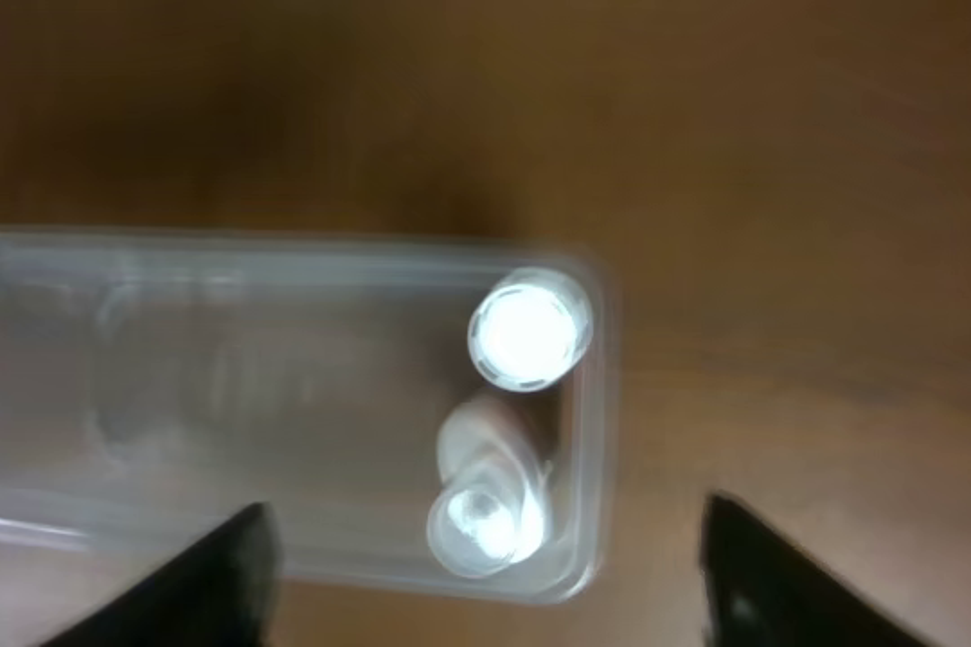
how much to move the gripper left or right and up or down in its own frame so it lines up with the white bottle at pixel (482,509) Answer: 0.5cm to the right, 7.4cm down.
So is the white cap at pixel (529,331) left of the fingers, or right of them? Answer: Right.
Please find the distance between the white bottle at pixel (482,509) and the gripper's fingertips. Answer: Approx. 11.4cm.
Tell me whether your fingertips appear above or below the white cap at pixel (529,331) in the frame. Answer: Below.
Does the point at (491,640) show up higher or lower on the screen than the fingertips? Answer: Lower.
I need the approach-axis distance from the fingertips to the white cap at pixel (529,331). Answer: Approx. 10.2cm.
